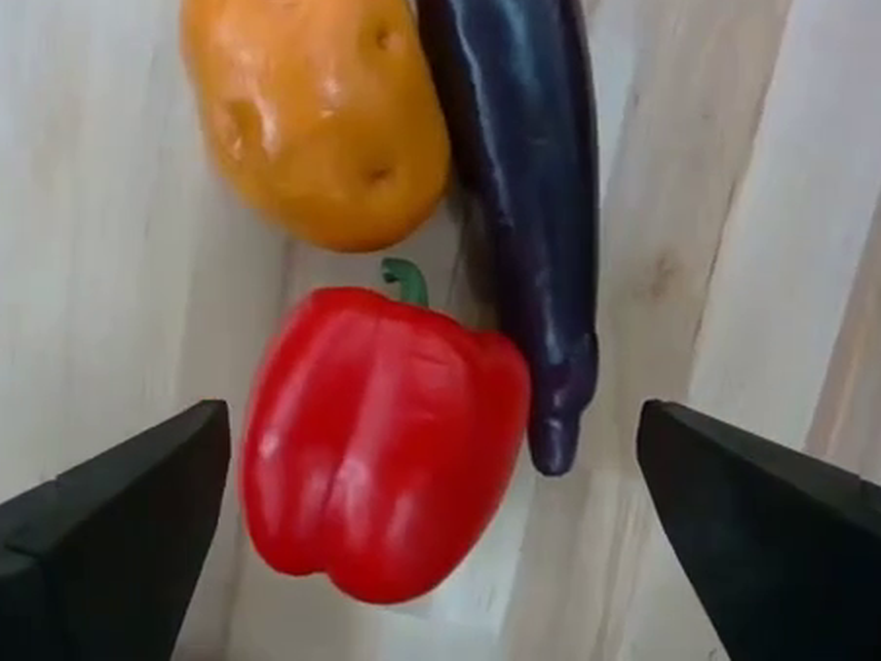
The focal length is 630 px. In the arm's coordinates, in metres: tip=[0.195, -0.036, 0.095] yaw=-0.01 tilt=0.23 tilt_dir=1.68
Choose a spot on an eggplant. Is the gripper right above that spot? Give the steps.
Eggplant: at (515, 176)
Where the gripper would land: (430, 384)
Gap right in the picture ≈ 0.025 m
Gap up in the picture ≈ 0.048 m
Picture right, in the arm's axes = (cos(yaw), sin(yaw)) = (cos(-0.01), sin(-0.01)) = (1.000, -0.010)
Picture up, in the arm's axes = (-sin(yaw), cos(yaw)) = (0.010, 1.000)
Move = gap right · picture right + gap up · picture up = 0.025 · (1.000, -0.010) + 0.048 · (0.010, 1.000) = (0.025, 0.048) m
New position = tip + move = (0.195, -0.036) + (0.025, 0.048) = (0.220, 0.012) m
Distance to move = √(0.025² + 0.048²) = 0.054 m
Lined up (within 0.02 m)? 0.054 ≥ 0.02, so no
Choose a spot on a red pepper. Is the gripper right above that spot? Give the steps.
Red pepper: at (379, 439)
Where the gripper would land: (430, 384)
Gap right in the picture ≈ -0.011 m
Gap up in the picture ≈ -0.012 m
Picture right, in the arm's axes = (cos(yaw), sin(yaw)) = (cos(-0.01), sin(-0.01)) = (1.000, -0.010)
Picture up, in the arm's axes = (-sin(yaw), cos(yaw)) = (0.010, 1.000)
Move = gap right · picture right + gap up · picture up = -0.011 · (1.000, -0.010) + (-0.012) · (0.010, 1.000) = (-0.011, -0.012) m
New position = tip + move = (0.195, -0.036) + (-0.011, -0.012) = (0.184, -0.048) m
Distance to move = √((-0.011)² + (-0.012)²) = 0.016 m
Lined up (within 0.02 m)? 0.016 < 0.02, so yes
